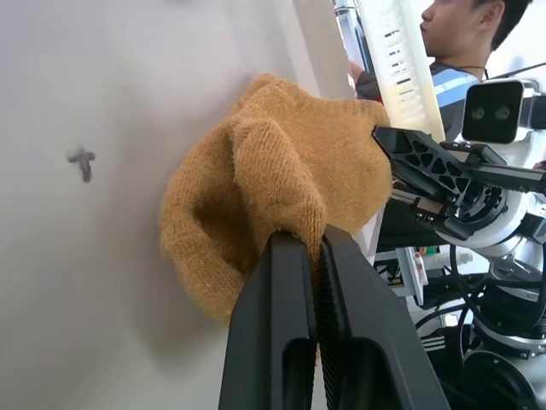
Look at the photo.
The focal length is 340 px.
At what distance from the camera does the surface at (233, 19) appear? I need it in cm. Digits only. Answer: 18.6
Estimate the distance that separates the person at pixel (460, 35) and the surface at (98, 120). I need it in cm. Digits only. Answer: 103.0
which is deeper the surface at (133, 67) or the person at pixel (460, 35) Answer: person at pixel (460, 35)
The surface at (51, 45) and the surface at (491, 360): which one is nearer to the camera? Answer: surface at (51, 45)
depth of the surface at (98, 120)
I need it in cm. Digits only. Answer: 9.2
